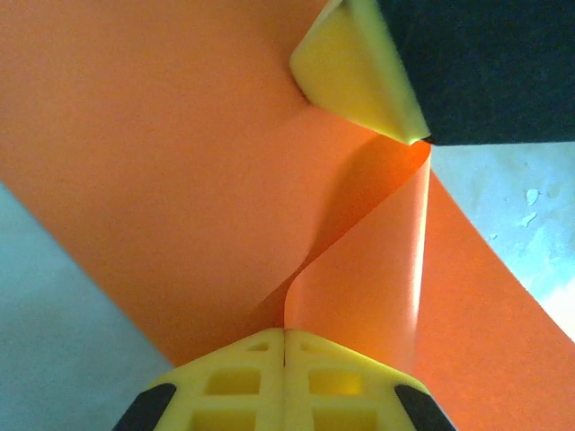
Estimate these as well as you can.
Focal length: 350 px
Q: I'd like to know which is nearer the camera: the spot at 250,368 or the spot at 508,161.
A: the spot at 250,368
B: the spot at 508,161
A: A
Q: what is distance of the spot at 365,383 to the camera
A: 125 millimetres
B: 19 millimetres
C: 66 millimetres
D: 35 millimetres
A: C
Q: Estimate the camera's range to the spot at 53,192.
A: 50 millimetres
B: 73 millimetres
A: B
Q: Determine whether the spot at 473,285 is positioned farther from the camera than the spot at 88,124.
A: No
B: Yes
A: B
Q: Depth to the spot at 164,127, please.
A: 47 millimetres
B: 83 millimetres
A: B
